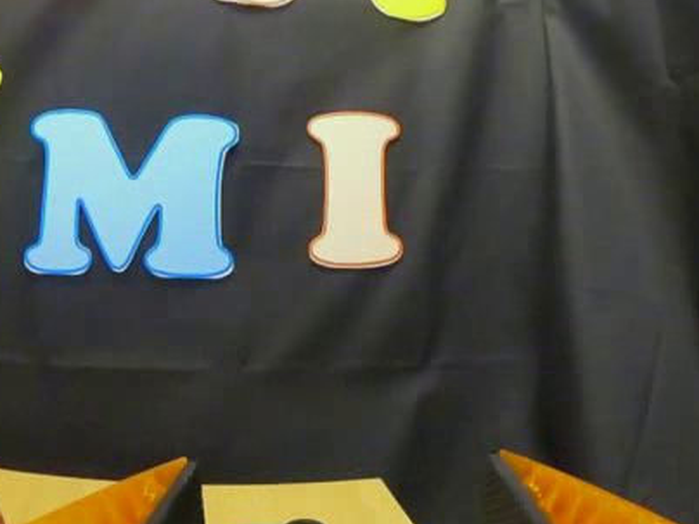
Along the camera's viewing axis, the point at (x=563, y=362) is 90.3 cm out.
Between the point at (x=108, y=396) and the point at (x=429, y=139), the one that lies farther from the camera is the point at (x=429, y=139).
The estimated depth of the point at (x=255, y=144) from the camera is 93.5 cm.
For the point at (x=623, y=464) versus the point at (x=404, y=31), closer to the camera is the point at (x=623, y=464).
